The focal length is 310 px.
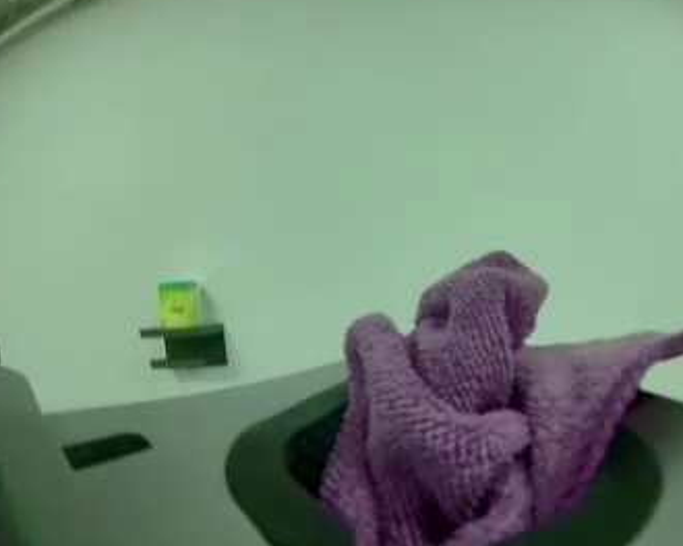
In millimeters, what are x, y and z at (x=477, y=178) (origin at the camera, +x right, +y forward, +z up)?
(341, 726, 236)

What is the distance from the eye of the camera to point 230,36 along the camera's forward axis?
2.897 ft

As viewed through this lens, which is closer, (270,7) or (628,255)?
(628,255)

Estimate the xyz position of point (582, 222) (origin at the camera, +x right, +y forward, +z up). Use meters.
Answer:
(0.636, 0.670, 0.112)

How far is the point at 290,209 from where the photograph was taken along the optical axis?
793 mm

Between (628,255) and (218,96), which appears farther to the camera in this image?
(218,96)

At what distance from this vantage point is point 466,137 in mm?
737

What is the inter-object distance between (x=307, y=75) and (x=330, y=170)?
12.63 inches

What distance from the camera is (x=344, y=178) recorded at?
779 mm

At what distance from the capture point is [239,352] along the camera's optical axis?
2.568 feet

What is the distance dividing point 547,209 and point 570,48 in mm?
646

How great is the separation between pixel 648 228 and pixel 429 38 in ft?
3.02

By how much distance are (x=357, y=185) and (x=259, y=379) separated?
0.52 meters

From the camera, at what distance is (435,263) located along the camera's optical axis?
729mm

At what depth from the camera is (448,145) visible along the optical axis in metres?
0.74

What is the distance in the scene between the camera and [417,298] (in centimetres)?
72.7

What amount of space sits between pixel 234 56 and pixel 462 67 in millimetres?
722

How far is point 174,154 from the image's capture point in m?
0.86

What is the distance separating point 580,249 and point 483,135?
41.6 cm

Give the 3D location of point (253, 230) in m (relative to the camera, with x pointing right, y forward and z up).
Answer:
(-0.220, 0.804, 0.100)
